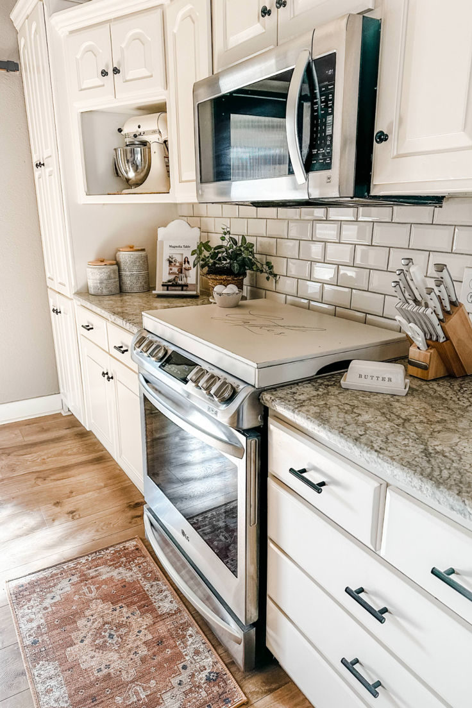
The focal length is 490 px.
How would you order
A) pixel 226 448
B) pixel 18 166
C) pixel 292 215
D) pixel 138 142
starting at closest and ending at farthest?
pixel 226 448 → pixel 292 215 → pixel 138 142 → pixel 18 166

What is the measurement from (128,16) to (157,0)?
0.67 feet

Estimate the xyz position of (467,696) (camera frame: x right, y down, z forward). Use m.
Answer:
(0.39, 0.57, 0.83)

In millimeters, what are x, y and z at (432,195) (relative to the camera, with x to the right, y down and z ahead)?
(501, -404, 1257)

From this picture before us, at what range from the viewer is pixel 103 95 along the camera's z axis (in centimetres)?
232

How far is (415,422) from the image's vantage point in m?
1.05

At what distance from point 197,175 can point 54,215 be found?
131 cm

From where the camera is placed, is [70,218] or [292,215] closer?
[292,215]

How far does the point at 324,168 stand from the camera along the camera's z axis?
4.05 feet

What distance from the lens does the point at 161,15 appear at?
2035 mm

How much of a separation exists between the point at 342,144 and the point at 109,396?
1690mm

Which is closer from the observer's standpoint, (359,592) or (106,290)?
(359,592)

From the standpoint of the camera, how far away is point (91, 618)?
66.7 inches

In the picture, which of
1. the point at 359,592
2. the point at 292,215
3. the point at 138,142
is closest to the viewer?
the point at 359,592

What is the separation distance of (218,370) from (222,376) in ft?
0.17

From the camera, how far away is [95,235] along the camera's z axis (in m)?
2.71

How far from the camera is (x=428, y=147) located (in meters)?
1.06

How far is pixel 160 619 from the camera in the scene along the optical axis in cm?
168

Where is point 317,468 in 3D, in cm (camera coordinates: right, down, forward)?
(18, 26, 111)

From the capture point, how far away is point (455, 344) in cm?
126

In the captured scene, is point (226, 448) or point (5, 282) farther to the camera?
point (5, 282)

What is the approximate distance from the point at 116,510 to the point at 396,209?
5.75 ft

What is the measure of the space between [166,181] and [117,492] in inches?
61.9
